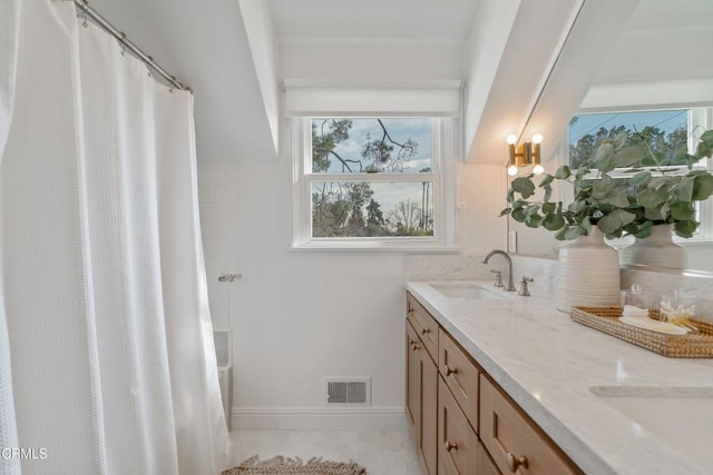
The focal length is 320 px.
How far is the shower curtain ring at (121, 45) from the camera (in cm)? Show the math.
Endpoints: (120, 32), (122, 55)
True span ~ 7.6 cm
Span in the image = sqrt((122 - 120)**2 + (55 - 32)**2) = 23 px
Depth = focal length * true span / span in the image = 320 * 7.6 / 23 = 105.7 cm
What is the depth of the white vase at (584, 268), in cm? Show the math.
Endpoints: (591, 226), (591, 306)
True span ~ 26.2 cm
Span in the image = 306 - 226 = 80 px
Depth = focal length * true span / span in the image = 320 * 26.2 / 80 = 104.8 cm
